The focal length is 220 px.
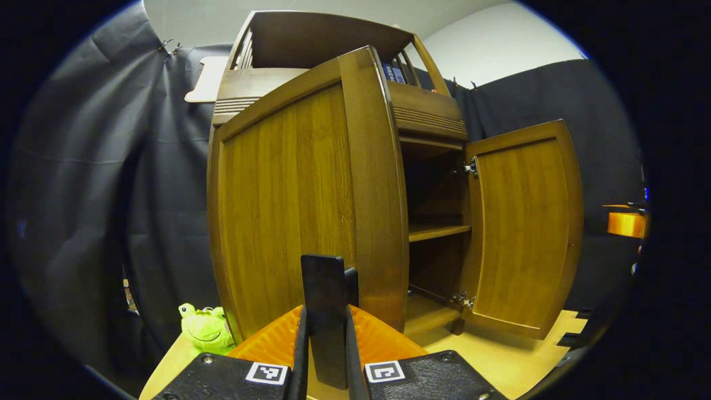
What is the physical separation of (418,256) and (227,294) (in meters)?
0.62

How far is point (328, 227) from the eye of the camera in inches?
6.51

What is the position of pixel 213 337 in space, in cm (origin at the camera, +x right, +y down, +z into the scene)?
(-28.1, 32.6, 28.7)

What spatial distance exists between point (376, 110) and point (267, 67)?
2.799 ft

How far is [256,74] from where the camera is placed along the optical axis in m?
0.31

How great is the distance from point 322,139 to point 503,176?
411 millimetres

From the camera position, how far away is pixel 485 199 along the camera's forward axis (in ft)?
1.44

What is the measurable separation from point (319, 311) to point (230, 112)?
348 millimetres

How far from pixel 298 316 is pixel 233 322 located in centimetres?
27.7

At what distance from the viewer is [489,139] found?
40.8 cm

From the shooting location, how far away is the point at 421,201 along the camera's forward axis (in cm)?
69.2

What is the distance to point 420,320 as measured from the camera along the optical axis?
489 mm

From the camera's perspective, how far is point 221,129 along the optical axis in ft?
0.88

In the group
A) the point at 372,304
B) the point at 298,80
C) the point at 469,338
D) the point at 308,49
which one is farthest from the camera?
the point at 308,49

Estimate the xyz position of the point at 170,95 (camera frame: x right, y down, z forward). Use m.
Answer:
(-0.703, -0.495, 0.519)

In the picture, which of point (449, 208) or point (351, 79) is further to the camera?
point (449, 208)

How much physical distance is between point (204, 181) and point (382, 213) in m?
0.69

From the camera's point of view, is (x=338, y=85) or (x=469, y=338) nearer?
(x=338, y=85)

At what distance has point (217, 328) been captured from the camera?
0.30 metres

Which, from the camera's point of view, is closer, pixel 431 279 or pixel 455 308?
pixel 455 308

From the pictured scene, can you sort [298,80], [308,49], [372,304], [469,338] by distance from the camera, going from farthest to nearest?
1. [308,49]
2. [469,338]
3. [298,80]
4. [372,304]

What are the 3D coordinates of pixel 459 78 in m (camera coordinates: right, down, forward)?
(0.789, -0.991, 1.195)

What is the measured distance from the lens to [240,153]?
24.3cm
